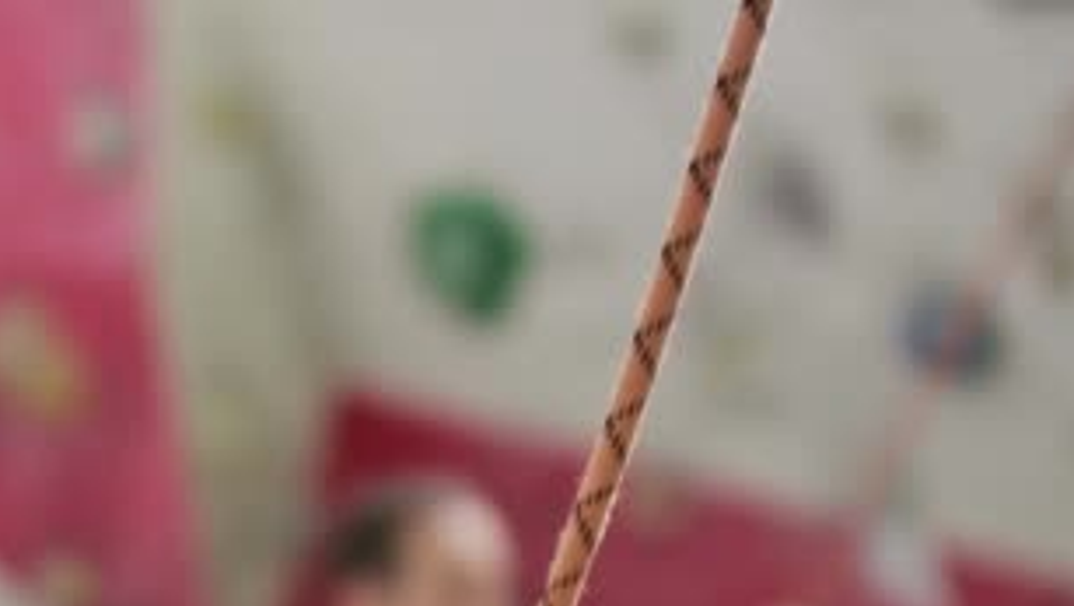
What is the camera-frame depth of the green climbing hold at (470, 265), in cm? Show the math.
Edges: (471, 187), (471, 324)
Actual size parallel to the image plane ≈ 11.4 cm
Size in pixels = 324 - 187 = 137 px
Focal length ≈ 2730 px
Distance from the camera = focal length · actual size / size in pixels = 2730 · 11.4 / 137 = 227.2 cm
